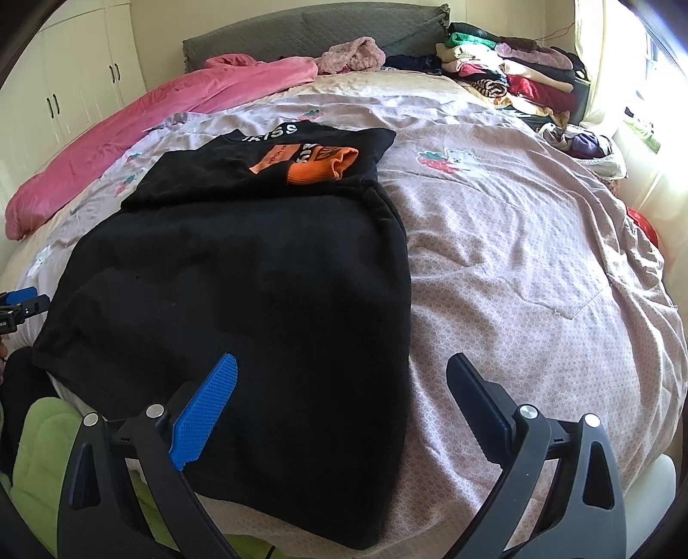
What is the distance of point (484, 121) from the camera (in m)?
0.409

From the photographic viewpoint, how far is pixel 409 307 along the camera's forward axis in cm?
14.5

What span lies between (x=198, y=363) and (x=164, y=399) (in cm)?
3.6

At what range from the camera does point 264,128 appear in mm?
429

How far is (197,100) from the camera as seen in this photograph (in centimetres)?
70.1

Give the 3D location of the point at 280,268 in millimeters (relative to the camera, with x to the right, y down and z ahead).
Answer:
(-41, -9, 173)

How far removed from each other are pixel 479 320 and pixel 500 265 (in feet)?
0.186

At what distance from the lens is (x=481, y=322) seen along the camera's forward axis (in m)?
0.141

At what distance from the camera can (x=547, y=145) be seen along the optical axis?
30.8 cm

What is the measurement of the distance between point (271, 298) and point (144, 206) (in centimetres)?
26.8

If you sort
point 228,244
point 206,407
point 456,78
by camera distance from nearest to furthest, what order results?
point 206,407 → point 228,244 → point 456,78

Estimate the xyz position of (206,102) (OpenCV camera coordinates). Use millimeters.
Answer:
(-505, -671, 721)

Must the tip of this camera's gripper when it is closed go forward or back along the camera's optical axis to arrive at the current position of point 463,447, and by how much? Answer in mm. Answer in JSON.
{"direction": "back", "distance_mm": 26}

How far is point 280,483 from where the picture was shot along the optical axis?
102 mm

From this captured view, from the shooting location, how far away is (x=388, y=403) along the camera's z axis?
120mm

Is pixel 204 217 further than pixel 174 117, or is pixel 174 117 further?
pixel 174 117

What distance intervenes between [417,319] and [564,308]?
0.118 metres

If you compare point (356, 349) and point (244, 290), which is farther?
point (244, 290)

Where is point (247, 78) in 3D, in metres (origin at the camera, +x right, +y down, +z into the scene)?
(-0.380, -0.822, 0.779)

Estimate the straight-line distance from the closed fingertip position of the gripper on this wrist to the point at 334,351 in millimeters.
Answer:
10

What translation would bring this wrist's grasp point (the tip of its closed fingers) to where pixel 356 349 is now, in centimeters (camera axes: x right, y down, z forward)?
(0.7, -0.1, 0.7)

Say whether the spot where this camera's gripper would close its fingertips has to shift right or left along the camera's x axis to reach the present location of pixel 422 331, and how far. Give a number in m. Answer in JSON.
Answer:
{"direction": "right", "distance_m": 0.046}

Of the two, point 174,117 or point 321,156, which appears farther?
point 174,117

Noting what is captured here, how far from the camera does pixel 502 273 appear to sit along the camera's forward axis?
6.47 inches

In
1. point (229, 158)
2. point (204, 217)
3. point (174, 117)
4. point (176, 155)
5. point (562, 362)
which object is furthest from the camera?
point (174, 117)

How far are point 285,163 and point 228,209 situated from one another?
0.238 ft

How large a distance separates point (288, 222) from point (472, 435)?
0.638ft
